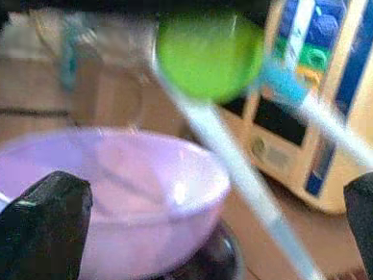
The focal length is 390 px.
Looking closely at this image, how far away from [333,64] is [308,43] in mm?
33

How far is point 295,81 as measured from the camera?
109mm

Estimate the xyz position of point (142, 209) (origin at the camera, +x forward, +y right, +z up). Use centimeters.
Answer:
(27.3, -3.2, -4.9)

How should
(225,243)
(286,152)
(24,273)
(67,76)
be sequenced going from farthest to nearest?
1. (67,76)
2. (286,152)
3. (225,243)
4. (24,273)

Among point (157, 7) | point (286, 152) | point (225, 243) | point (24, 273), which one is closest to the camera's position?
point (24, 273)

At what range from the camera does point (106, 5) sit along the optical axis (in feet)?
0.272

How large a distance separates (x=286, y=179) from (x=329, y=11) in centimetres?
15.8

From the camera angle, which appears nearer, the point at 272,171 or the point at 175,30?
the point at 175,30

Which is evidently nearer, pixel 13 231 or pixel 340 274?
pixel 13 231

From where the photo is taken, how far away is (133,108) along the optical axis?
0.407 meters

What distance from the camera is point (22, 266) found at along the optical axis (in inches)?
2.35

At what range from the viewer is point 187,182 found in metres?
0.276

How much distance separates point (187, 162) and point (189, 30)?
19.4 centimetres

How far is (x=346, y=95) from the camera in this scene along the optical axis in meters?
0.328

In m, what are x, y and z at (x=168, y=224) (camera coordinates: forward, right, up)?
(0.181, -0.008, -0.040)

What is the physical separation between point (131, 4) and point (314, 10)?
0.313 metres

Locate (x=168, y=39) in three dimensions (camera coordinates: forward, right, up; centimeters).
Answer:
(9.2, -0.4, 2.3)

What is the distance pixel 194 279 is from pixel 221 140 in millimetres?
151

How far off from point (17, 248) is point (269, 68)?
73mm

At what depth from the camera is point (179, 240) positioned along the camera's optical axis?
7.53 inches

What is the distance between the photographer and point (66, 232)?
80 mm

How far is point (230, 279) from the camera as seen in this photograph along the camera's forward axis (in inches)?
8.47

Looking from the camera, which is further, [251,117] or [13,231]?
[251,117]
